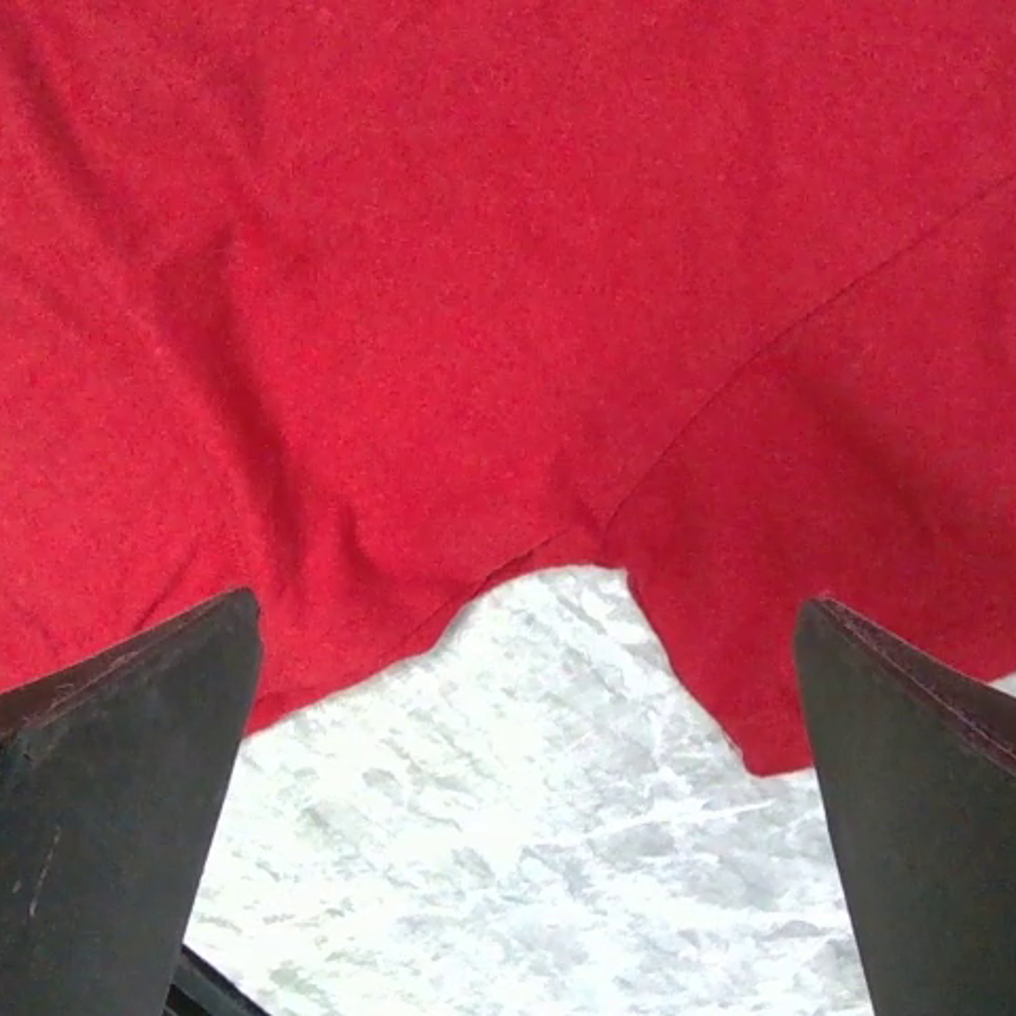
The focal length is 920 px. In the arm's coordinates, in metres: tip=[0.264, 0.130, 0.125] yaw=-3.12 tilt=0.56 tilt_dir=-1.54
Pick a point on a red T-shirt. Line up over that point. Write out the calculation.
Red T-shirt: at (356, 307)
Going straight down, the gripper lands at: (539, 446)
Offset right in the picture ≈ -0.048 m
Offset up in the picture ≈ 0.038 m
Picture right, in the arm's axes = (cos(yaw), sin(yaw)) = (cos(-3.12), sin(-3.12)) = (-1.000, -0.022)
Picture up, in the arm's axes = (-sin(yaw), cos(yaw)) = (0.022, -1.000)
Move = offset right × picture right + offset up × picture up = -0.048 × (-1.000, -0.022) + 0.038 × (0.022, -1.000) = (0.049, -0.037) m
New position = tip + move = (0.264, 0.130) + (0.049, -0.037) = (0.313, 0.093) m
Distance to move = √(0.049² + (-0.037)²) = 0.061 m
Lined up before the move (within 0.02 m)? 0.061 ≥ 0.02, so no
